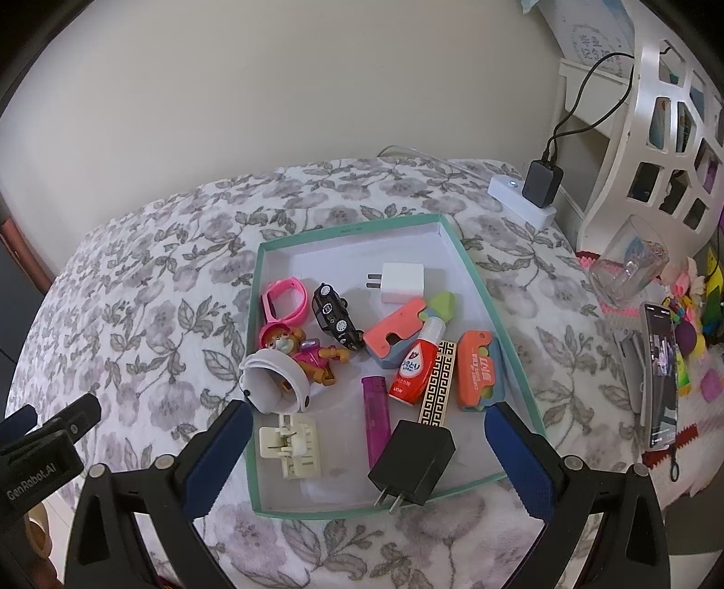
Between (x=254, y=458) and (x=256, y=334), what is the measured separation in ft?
0.40

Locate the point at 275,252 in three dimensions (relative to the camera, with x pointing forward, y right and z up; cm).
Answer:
(34.9, -11.2, 5.5)

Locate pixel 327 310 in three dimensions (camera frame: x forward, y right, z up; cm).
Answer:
(26.0, -3.2, -1.5)

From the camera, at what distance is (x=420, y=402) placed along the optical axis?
8.91 inches

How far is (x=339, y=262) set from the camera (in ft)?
1.12

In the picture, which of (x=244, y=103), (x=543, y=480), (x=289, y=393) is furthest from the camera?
(x=244, y=103)

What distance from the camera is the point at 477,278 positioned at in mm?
277

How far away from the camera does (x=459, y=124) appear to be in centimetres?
49.2

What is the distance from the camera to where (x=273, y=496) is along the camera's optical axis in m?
0.18

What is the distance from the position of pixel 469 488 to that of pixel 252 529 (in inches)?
7.21

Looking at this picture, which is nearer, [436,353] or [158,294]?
[436,353]

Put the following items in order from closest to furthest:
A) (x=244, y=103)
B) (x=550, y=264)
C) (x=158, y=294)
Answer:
(x=550, y=264), (x=158, y=294), (x=244, y=103)

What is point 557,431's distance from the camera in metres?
0.19

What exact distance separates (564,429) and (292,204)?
1.577 feet

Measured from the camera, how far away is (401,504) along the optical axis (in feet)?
0.50

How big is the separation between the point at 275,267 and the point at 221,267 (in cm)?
9.2

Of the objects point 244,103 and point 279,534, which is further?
point 244,103

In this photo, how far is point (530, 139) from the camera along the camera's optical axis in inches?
19.10

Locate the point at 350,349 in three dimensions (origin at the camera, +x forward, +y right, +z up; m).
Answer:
(0.247, -0.010, -0.049)

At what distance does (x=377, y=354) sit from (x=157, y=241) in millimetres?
501

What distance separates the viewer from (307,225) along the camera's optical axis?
40.1cm

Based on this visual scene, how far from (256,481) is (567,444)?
280 millimetres

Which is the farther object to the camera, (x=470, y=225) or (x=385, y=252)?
(x=470, y=225)
